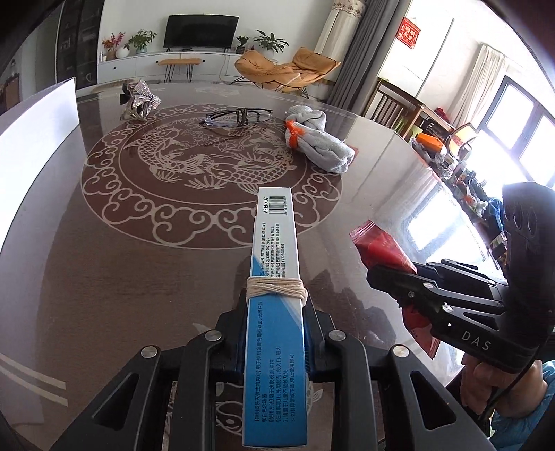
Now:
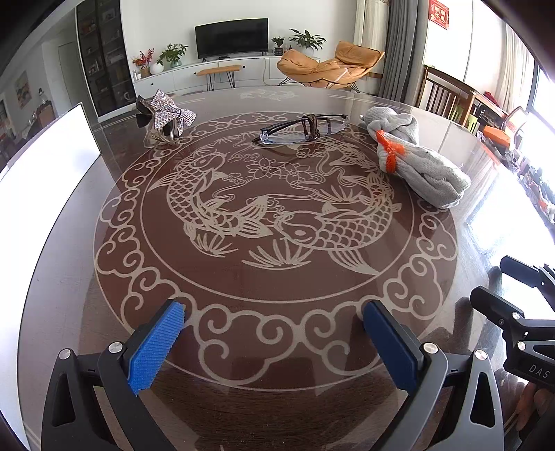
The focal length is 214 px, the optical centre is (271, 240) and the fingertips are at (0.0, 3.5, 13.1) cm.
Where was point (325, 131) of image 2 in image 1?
[254, 120]
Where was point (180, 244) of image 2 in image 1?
[146, 176]
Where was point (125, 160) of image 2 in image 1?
[102, 128]
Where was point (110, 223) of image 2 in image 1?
[95, 166]
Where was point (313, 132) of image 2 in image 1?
[243, 120]
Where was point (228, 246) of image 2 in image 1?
[177, 177]
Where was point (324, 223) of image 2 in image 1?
[237, 170]
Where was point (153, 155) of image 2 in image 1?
[126, 127]
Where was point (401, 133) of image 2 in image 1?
[310, 123]
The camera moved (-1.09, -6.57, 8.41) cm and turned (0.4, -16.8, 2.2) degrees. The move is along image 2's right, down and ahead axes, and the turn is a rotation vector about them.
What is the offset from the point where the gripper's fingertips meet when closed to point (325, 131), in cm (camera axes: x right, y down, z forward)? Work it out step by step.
Match in image 1: (254, 120)
Lens distortion: too large to triangulate
Depth ≈ 23.9 cm
Right of the camera ≈ 6.8 cm
Down from the camera ≈ -13.8 cm
From the fingertips = (right, down, depth) − fingertips = (6.8, -13.8, 23.9) − (0.0, 3.5, 13.1) = (6.8, -17.3, 10.8) cm
Between the fingers? no
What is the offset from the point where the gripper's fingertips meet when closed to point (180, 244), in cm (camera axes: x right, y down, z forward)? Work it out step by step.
Match in image 1: (146, 176)
Lens distortion: too large to triangulate
Depth ≈ 14.0 cm
Right of the camera ≈ -6.4 cm
Down from the camera ≈ 0.3 cm
From the fingertips = (right, down, depth) − fingertips = (-6.4, 0.3, 14.0) − (0.0, 3.5, 13.1) = (-6.4, -3.2, 0.9) cm
Between the fingers? no
